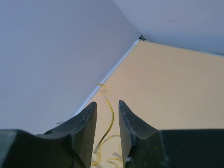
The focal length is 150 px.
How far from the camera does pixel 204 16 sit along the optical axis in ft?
1.08

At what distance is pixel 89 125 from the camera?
0.10 m

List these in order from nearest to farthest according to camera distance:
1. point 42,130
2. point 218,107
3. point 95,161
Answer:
point 218,107 < point 95,161 < point 42,130

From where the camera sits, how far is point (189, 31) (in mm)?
410

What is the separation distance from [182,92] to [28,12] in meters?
0.58

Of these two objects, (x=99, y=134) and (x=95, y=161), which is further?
(x=99, y=134)

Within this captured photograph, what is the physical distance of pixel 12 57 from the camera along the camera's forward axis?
554mm

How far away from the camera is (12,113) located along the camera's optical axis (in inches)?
24.51

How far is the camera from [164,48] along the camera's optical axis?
520 millimetres

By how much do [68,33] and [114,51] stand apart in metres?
0.22

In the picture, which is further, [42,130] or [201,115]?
[42,130]

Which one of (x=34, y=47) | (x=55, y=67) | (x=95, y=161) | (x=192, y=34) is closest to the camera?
(x=192, y=34)

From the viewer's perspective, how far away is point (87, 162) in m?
0.09

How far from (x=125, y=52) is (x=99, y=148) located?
451mm

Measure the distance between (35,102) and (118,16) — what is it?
0.53 metres

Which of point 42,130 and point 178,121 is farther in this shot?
point 42,130

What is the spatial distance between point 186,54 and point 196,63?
0.188 feet

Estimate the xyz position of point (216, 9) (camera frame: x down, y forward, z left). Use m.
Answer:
(-0.151, 0.295, -0.212)

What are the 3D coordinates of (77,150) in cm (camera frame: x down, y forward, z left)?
(3.2, 6.9, 1.6)

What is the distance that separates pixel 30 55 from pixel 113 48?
351 mm

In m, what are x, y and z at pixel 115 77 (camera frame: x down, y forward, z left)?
(-0.027, 0.652, -0.015)

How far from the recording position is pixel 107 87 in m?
0.66

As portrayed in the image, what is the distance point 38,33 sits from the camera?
0.56 metres
